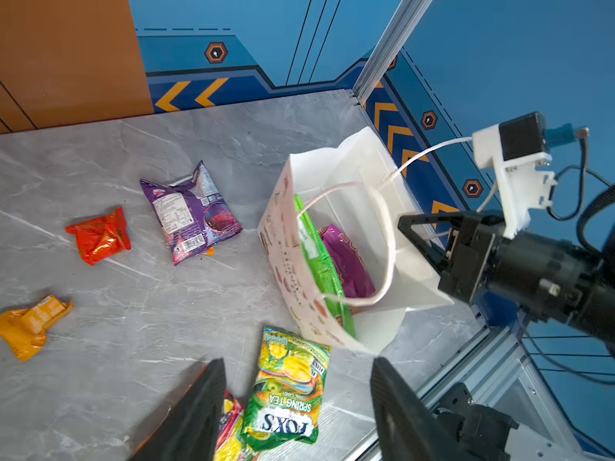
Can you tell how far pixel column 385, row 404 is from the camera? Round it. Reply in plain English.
Roughly 0.09 meters from the viewpoint.

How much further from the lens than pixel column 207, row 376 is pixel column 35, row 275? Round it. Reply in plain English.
I'd say 0.30 meters.

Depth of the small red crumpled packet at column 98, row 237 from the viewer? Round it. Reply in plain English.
Roughly 0.40 meters.

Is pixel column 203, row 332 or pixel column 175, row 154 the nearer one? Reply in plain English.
Should be pixel column 203, row 332.

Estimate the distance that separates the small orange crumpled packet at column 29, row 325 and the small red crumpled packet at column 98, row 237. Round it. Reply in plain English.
Around 0.14 meters.

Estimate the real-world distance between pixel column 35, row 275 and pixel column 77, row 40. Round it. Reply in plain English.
0.34 meters or so.

